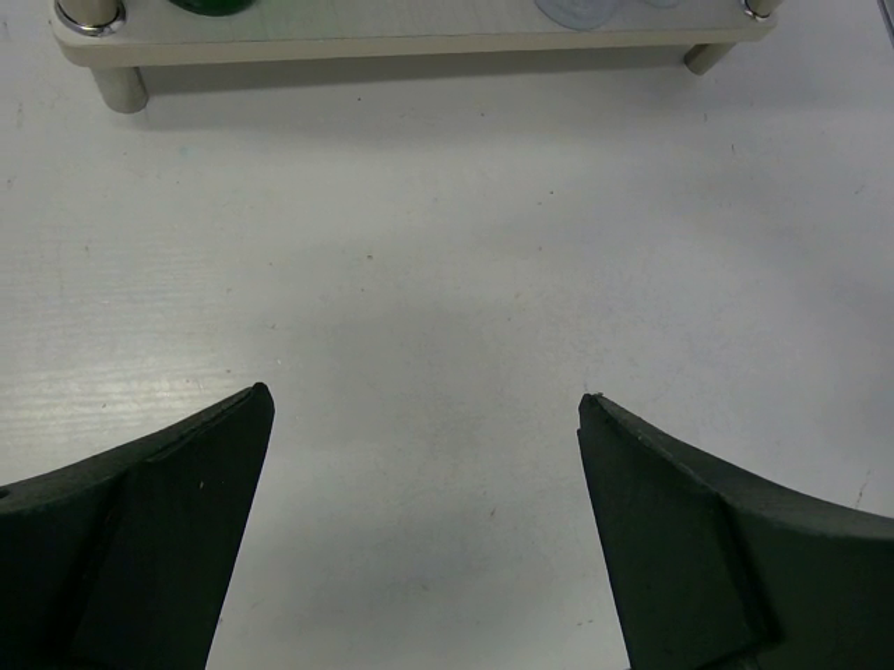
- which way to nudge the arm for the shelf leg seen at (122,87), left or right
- left
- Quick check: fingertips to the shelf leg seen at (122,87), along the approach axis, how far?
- around 221 mm
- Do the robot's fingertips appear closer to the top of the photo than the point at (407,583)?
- yes
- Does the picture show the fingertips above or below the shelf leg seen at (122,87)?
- below
